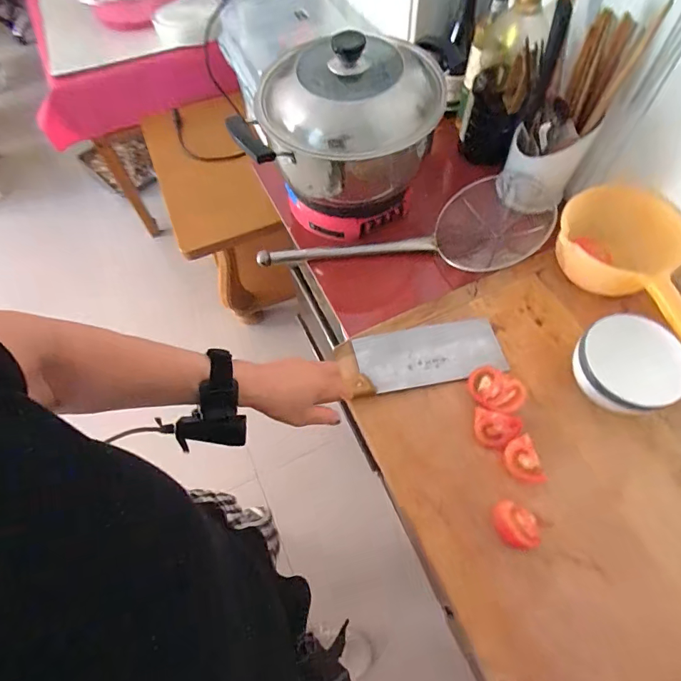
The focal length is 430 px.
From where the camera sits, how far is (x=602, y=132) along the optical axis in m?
0.723

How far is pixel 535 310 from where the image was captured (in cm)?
69.0

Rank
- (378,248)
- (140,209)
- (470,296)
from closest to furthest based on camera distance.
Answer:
(470,296)
(378,248)
(140,209)

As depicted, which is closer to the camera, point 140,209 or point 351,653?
point 351,653

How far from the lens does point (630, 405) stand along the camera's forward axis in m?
0.547

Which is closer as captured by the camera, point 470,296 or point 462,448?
point 462,448

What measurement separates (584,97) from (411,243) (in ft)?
1.214

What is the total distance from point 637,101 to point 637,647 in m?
0.768

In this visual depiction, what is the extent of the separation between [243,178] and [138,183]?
886 millimetres

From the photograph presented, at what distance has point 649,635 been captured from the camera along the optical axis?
48.2cm

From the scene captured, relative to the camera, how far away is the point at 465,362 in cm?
63.2

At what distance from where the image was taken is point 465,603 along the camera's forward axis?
19.63 inches

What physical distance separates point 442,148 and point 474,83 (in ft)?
0.514

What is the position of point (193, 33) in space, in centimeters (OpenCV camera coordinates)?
(-42.4, -88.5, 123.8)

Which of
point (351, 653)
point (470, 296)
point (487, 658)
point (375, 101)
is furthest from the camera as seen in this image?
point (351, 653)

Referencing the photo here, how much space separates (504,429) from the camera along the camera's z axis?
56.7 centimetres

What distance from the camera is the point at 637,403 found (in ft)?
1.777

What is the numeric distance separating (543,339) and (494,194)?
1.014ft

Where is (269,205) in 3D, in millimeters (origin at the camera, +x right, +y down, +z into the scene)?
(-189, -359, 1143)

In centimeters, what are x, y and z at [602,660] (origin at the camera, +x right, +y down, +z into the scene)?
(28.8, 35.3, 47.2)

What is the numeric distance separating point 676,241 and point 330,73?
1.811 ft

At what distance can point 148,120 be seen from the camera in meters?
1.257

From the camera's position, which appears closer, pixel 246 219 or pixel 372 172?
pixel 372 172
